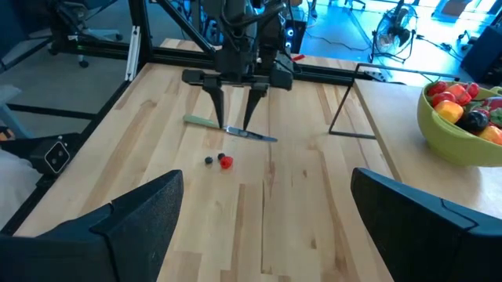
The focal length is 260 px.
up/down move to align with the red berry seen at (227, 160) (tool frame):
down by 15.6 cm
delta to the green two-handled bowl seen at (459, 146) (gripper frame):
right by 24.0 cm / down by 5.7 cm / forward by 18.4 cm
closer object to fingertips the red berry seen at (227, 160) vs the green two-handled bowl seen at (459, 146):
green two-handled bowl
